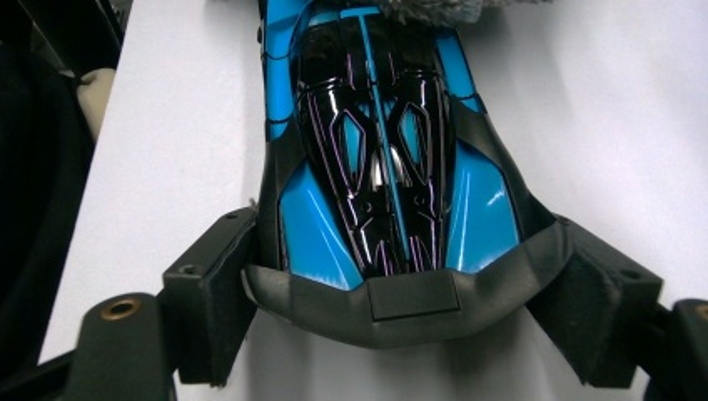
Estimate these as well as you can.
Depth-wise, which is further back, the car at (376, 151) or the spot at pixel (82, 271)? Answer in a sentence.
Between the spot at pixel (82, 271) and the car at (376, 151), the one that lies farther from the camera is the spot at pixel (82, 271).
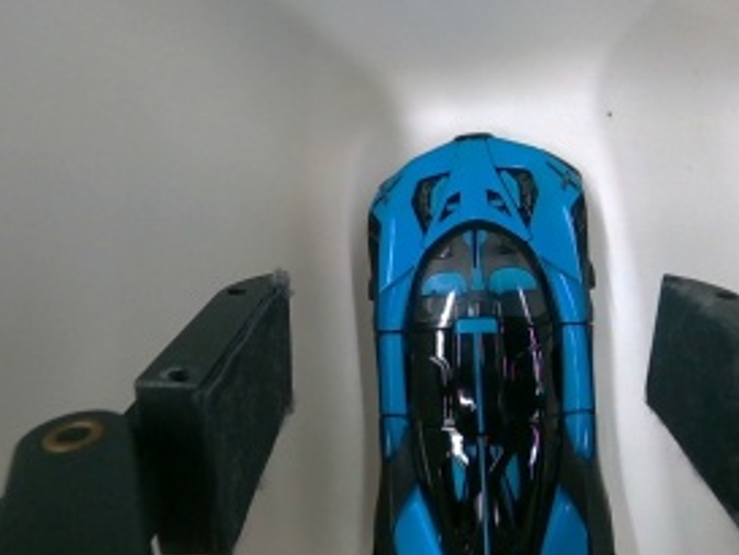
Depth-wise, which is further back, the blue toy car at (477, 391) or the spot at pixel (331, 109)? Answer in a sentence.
Between the spot at pixel (331, 109) and the blue toy car at (477, 391), the one that lies farther from the camera is the spot at pixel (331, 109).
